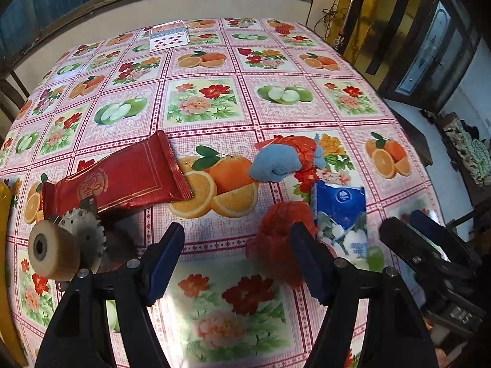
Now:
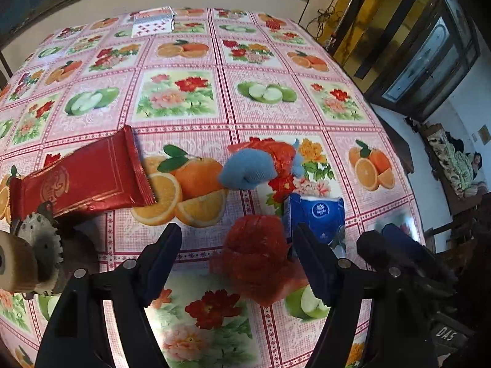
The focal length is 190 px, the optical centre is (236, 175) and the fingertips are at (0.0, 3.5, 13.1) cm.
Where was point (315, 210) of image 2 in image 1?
[338, 196]
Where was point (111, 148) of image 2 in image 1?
[148, 150]
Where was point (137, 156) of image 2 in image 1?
[173, 156]
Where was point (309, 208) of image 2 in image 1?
[334, 194]
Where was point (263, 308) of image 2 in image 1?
[296, 292]
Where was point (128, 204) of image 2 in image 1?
[167, 199]
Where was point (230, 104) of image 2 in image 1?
[252, 108]
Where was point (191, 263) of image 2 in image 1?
[228, 251]
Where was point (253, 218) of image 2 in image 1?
[282, 207]
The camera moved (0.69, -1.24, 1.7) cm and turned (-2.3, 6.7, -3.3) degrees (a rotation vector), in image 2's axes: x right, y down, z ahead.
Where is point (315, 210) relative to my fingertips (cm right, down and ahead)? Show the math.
In image 1: (338, 196)
Lens distortion: significant, but it mostly cancels in the depth
Corrected for the turn = (338, 196) rotated by (2.3, -6.7, 3.3) degrees = (310, 192)
Parallax in y = 192 − 210 = -18 px
Pixels from centre = 192 − 175 = 17 px
Depth = (focal length × move down − pixels from centre × move ahead) / parallax = (190 × (-1.24) − 17 × 1.7) / (-18) = (-235.6 − 28.9) / (-18) = -264.5 / (-18) = 14.7 cm
Right of the camera ≈ 6.5 cm
Down from the camera ≈ 2.9 cm
Offset = (right, down, depth) − fingertips = (6.5, 2.9, 14.7) − (0.0, 3.5, 13.1) = (6.5, -0.6, 1.6) cm
Between the fingers? no
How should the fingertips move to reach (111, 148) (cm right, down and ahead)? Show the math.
In image 1: (148, 150)
Lens distortion: too large to triangulate
Depth by eye ≈ 14.1 cm
Right of the camera ≈ -11.1 cm
Down from the camera ≈ -2.4 cm
Offset = (right, down, depth) − fingertips = (-11.1, -2.4, 14.1) − (0.0, 3.5, 13.1) = (-11.1, -5.9, 1.0) cm
Between the fingers? no
